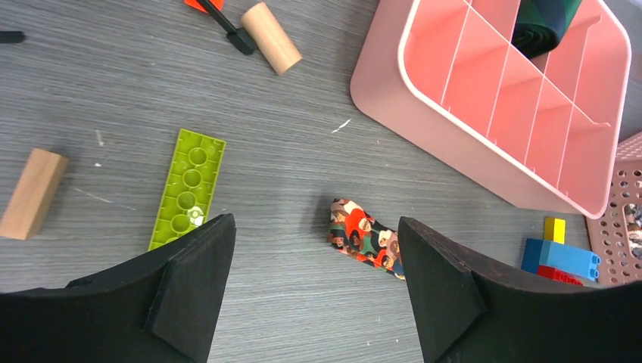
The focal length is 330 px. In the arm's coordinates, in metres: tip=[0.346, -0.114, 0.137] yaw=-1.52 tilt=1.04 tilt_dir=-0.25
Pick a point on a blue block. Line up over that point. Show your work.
Blue block: at (574, 260)
Where the gripper would land: (245, 218)
Offset right in the picture ≈ 0.381 m
Offset up in the picture ≈ -0.050 m
Picture right, in the arm's axes = (cos(yaw), sin(yaw)) = (cos(-1.52), sin(-1.52)) = (0.051, -0.999)
Picture up, in the arm's axes = (-sin(yaw), cos(yaw)) = (0.999, 0.051)
Move = offset right × picture right + offset up × picture up = 0.381 × (0.051, -0.999) + (-0.050) × (0.999, 0.051) = (-0.031, -0.383) m
Target = tip + move = (0.346, -0.114) + (-0.031, -0.383) = (0.315, -0.497) m
Length of the move = √((-0.031)² + (-0.383)²) = 0.384 m
Lined up before moving (within 0.02 m)? 0.384 ≥ 0.02, so no
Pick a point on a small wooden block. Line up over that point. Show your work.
Small wooden block: at (36, 187)
Where the gripper would land: (245, 218)
Offset right in the picture ≈ -0.124 m
Offset up in the picture ≈ 0.018 m
Picture right, in the arm's axes = (cos(yaw), sin(yaw)) = (cos(-1.52), sin(-1.52)) = (0.051, -0.999)
Picture up, in the arm's axes = (-sin(yaw), cos(yaw)) = (0.999, 0.051)
Move = offset right × picture right + offset up × picture up = -0.124 × (0.051, -0.999) + 0.018 × (0.999, 0.051) = (0.012, 0.125) m
Target = tip + move = (0.346, -0.114) + (0.012, 0.125) = (0.358, 0.011) m
Length of the move = √(0.012² + 0.125²) = 0.126 m
Lined up before moving (within 0.02 m)? 0.126 ≥ 0.02, so no
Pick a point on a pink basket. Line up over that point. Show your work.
Pink basket: at (515, 117)
Where the gripper would land: (245, 218)
Offset right in the picture ≈ 0.263 m
Offset up in the picture ≈ 0.104 m
Picture right, in the arm's axes = (cos(yaw), sin(yaw)) = (cos(-1.52), sin(-1.52)) = (0.051, -0.999)
Picture up, in the arm's axes = (-sin(yaw), cos(yaw)) = (0.999, 0.051)
Move = offset right × picture right + offset up × picture up = 0.263 × (0.051, -0.999) + 0.104 × (0.999, 0.051) = (0.117, -0.257) m
Target = tip + move = (0.346, -0.114) + (0.117, -0.257) = (0.463, -0.371) m
Length of the move = √(0.117² + (-0.257)²) = 0.282 m
Lined up before moving (within 0.02 m)? 0.282 ≥ 0.02, so no
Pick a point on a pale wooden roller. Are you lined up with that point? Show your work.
Pale wooden roller: at (261, 26)
Where the gripper would land: (245, 218)
Offset right in the picture ≈ 0.000 m
Offset up in the picture ≈ 0.145 m
Picture right, in the arm's axes = (cos(yaw), sin(yaw)) = (cos(-1.52), sin(-1.52)) = (0.051, -0.999)
Picture up, in the arm's axes = (-sin(yaw), cos(yaw)) = (0.999, 0.051)
Move = offset right × picture right + offset up × picture up = 0.000 × (0.051, -0.999) + 0.145 × (0.999, 0.051) = (0.145, 0.007) m
Target = tip + move = (0.346, -0.114) + (0.145, 0.007) = (0.491, -0.107) m
Length of the move = √(0.145² + 0.007²) = 0.145 m
Lined up (within 0.02 m)? 0.145 ≥ 0.02, so no
